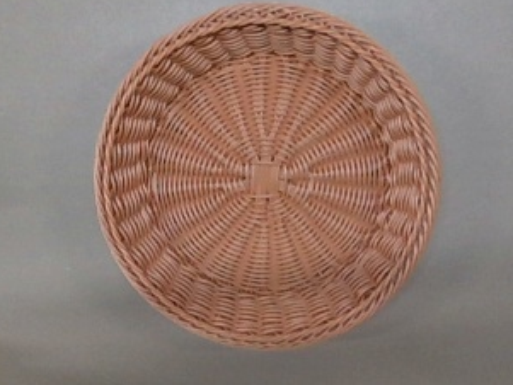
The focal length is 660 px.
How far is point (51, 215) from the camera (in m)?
0.633
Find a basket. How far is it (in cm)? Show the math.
Position in the image: (266, 160)
Edge pixels: (267, 4), (267, 348)
Size in the image = 348 - 4 = 344 px
True size ≈ 29.4 cm
Depth = focal length * true size / size in the image = 660 * 29.4 / 344 = 56.4 cm
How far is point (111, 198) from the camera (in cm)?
57.8
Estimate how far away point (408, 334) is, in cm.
63.1
